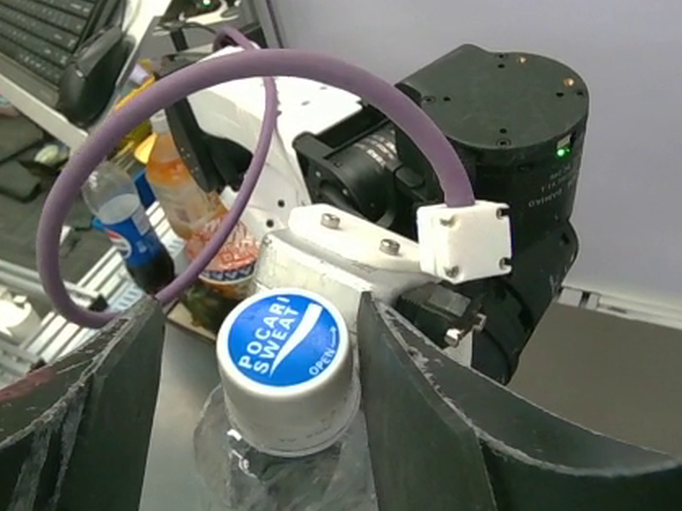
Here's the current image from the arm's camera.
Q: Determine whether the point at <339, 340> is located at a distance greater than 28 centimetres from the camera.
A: no
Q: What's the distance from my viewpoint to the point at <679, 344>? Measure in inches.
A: 27.0 inches
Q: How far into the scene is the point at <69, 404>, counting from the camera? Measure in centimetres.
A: 8.4 centimetres
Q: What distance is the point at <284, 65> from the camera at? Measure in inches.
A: 6.2 inches
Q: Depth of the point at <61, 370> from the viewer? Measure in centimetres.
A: 9.6 centimetres
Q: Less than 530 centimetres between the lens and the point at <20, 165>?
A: yes
